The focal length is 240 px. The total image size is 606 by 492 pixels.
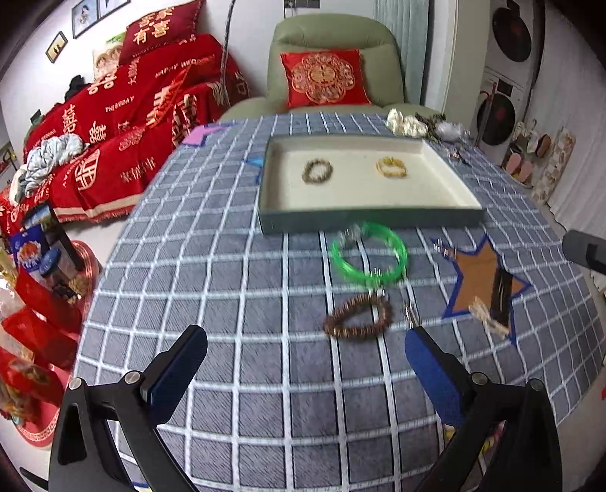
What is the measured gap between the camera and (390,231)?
0.790 ft

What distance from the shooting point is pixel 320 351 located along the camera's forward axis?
0.174 meters

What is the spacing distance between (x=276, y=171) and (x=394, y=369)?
0.302 m

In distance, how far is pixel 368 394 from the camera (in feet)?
0.485

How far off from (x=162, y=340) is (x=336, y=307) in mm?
164

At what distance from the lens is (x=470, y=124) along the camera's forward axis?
107.4cm

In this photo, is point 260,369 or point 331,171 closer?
point 260,369

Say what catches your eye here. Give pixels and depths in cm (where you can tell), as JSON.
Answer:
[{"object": "brown bead bracelet", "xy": [359, 317]}, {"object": "dark bead bracelet", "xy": [317, 171]}, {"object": "black hair clip", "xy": [500, 296], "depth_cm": 19.0}, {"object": "green bangle", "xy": [369, 254]}, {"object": "shallow cream-lined tray", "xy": [371, 221], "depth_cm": 25.0}, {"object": "red-covered sofa", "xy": [129, 123], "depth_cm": 116.0}]

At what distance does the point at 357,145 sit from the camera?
1.276 feet

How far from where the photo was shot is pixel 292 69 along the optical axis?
95.9 cm

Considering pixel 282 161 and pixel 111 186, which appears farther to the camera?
pixel 111 186

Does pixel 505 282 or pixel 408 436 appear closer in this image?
pixel 408 436

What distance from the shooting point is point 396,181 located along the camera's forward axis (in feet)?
1.071

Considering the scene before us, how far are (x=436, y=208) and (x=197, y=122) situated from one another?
100.4 centimetres

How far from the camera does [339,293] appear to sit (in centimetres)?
20.9

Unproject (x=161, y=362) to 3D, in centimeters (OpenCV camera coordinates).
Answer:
(-5.3, 4.3, 6.9)

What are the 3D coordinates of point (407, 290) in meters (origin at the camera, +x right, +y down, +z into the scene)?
(0.099, 0.041, 0.207)

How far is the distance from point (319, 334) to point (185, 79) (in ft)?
3.854
